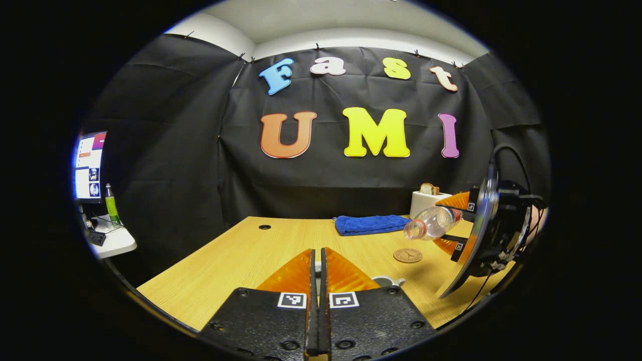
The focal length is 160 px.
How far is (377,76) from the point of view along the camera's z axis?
2.367 feet

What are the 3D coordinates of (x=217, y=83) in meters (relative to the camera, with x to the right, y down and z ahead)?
(-0.642, -0.731, 0.667)

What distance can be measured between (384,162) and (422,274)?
0.591 metres

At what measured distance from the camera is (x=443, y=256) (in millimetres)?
309

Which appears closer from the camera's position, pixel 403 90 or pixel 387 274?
pixel 387 274

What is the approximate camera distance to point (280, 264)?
0.343 metres

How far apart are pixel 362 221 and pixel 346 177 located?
0.789 ft

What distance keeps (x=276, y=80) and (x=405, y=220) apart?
3.693 ft

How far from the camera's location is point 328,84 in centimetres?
75.8

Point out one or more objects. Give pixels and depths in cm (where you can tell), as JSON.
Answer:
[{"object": "teapot", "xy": [387, 281]}, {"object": "white toaster", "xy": [427, 199], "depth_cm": 55.6}, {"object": "green bottle", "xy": [111, 205]}, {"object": "monitor", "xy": [90, 165]}, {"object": "wooden counter", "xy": [241, 260], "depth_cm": 33.4}]

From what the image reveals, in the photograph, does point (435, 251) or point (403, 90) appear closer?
point (435, 251)

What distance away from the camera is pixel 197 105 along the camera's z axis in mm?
584

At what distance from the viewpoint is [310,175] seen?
2.470 feet

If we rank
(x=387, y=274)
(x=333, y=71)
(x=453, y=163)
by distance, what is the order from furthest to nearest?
(x=333, y=71) > (x=453, y=163) > (x=387, y=274)

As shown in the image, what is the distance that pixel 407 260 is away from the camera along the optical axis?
0.330 m

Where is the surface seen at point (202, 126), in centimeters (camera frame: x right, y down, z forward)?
(-62.6, -35.4, 64.6)

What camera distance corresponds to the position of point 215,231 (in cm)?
71.4

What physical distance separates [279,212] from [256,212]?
14.2 cm
